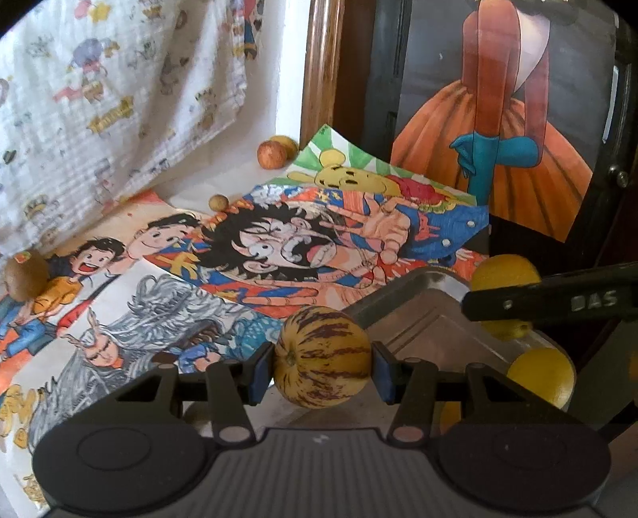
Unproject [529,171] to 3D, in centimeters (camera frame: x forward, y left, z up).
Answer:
(63.0, -57.0, 28.8)

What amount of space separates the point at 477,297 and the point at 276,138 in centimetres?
58.7

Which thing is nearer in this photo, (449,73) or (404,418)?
(404,418)

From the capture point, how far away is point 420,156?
0.753 metres

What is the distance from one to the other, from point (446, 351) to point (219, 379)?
0.206 meters

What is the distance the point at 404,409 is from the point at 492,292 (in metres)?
0.107

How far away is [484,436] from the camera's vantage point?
5.3cm

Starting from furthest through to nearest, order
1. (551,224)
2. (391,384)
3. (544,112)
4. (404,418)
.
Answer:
1. (551,224)
2. (544,112)
3. (391,384)
4. (404,418)

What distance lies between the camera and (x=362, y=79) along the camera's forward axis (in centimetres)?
66.9

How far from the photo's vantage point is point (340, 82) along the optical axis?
55.6 centimetres

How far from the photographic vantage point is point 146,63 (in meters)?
0.258

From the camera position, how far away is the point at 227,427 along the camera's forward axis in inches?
2.40

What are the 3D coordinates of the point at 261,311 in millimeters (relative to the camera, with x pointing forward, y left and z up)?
(257, 53, -31)

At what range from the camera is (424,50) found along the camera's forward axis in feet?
1.882

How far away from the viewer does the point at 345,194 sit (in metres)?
0.433

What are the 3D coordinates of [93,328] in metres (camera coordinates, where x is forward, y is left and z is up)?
(0.210, 0.210, -0.047)

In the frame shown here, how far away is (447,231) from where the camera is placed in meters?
0.366

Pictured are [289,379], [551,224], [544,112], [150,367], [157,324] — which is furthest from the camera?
[551,224]

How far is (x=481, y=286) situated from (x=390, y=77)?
2.415 feet

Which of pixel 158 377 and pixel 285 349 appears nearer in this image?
pixel 158 377

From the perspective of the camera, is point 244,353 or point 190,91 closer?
point 244,353

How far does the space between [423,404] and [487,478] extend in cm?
3.2

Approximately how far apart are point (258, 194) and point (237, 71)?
0.245 metres
